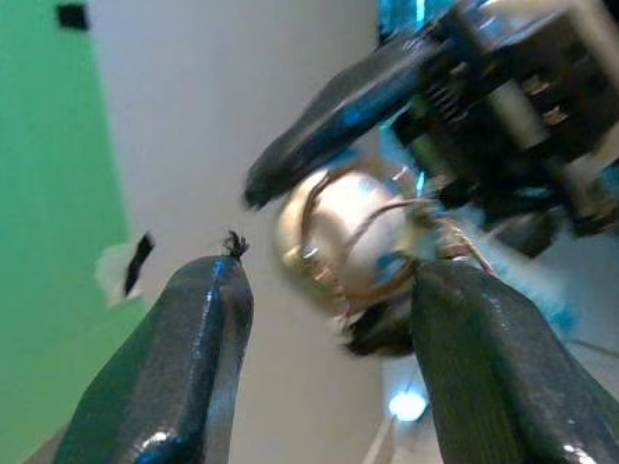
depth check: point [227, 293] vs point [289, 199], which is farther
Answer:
Point [289, 199].
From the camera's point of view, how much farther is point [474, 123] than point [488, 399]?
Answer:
It's 0.096 m deeper.
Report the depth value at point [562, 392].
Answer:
Somewhere near 0.063 m.
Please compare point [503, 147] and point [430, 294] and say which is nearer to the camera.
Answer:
Pretty sure it's point [430, 294].
